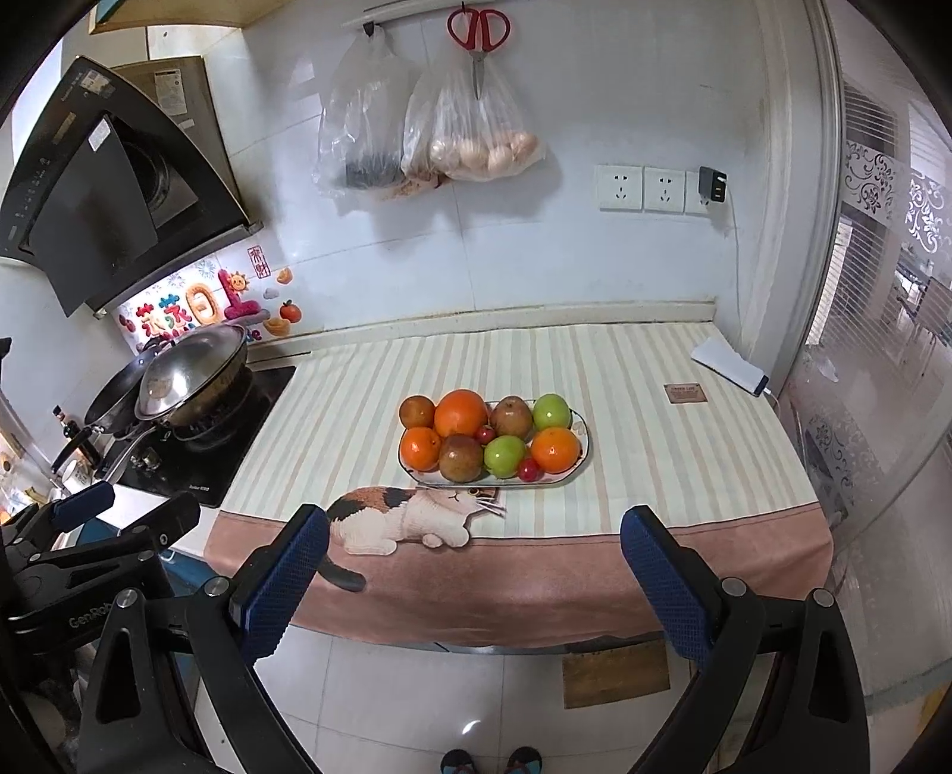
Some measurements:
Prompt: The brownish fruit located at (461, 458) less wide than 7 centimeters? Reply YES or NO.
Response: YES

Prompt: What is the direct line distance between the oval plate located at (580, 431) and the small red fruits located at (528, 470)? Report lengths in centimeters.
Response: 11 centimeters

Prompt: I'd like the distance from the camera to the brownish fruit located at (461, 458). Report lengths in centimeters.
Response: 46 centimeters

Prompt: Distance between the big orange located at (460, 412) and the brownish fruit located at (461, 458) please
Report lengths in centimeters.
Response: 7 centimeters

